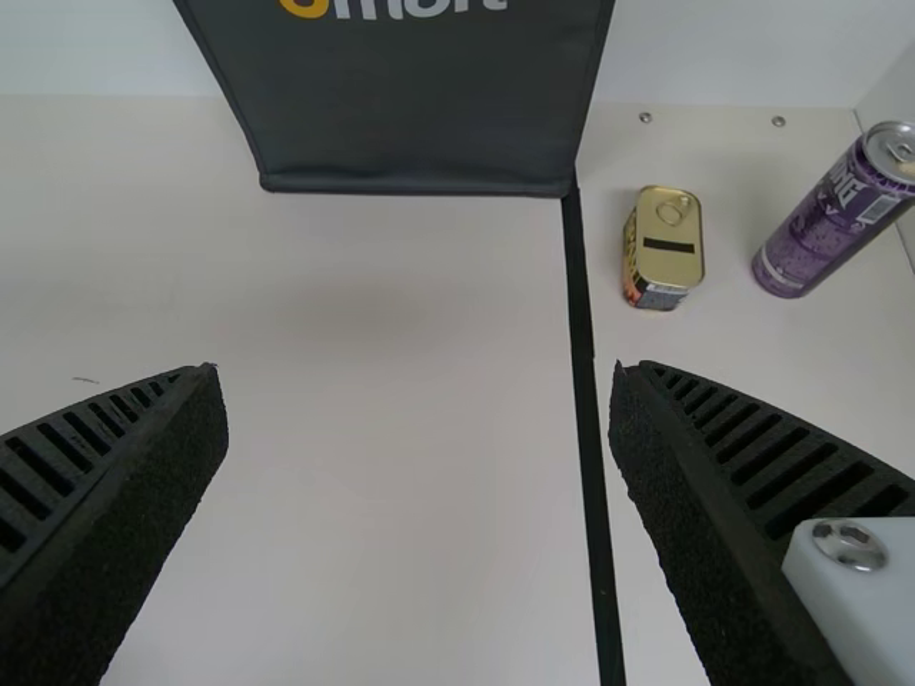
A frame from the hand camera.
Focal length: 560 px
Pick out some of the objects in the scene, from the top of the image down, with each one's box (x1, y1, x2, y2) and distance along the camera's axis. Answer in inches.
1. black fabric bin: [176, 0, 613, 197], 17.6 in
2. purple beverage can: [752, 121, 915, 299], 14.6 in
3. gold tin can: [623, 186, 705, 312], 18.2 in

